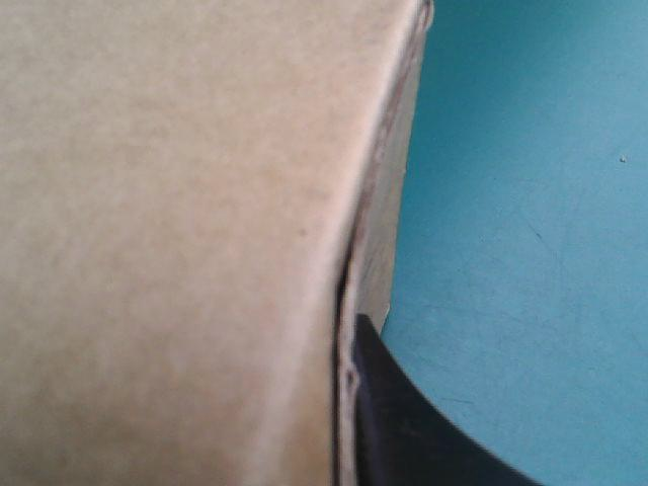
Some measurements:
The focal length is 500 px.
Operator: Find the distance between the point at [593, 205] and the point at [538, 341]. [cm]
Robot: 8.4 centimetres
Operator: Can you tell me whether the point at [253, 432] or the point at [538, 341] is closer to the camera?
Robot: the point at [253, 432]
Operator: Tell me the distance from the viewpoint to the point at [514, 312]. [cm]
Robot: 24.8 centimetres
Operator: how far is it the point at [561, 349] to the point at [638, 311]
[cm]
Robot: 4.2 centimetres
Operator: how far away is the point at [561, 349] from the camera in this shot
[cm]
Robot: 23.7 centimetres
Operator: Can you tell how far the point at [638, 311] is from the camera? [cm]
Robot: 24.1 centimetres
